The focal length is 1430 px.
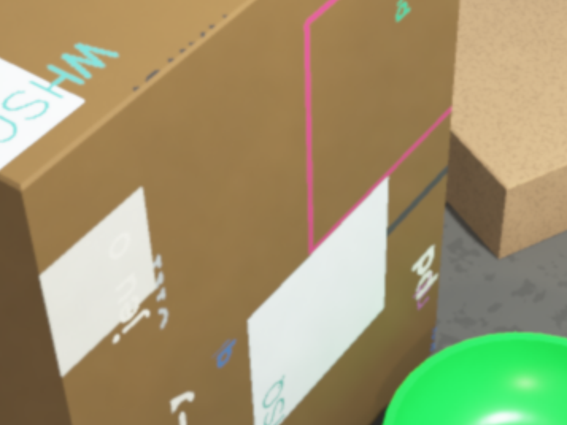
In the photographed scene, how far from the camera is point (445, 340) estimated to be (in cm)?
52.5

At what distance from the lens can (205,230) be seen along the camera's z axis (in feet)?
1.122

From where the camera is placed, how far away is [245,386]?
39.7cm

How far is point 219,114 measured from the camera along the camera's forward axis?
1.067 ft

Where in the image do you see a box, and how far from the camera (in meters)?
[551,114], 0.553 meters

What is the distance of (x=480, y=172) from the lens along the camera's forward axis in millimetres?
540
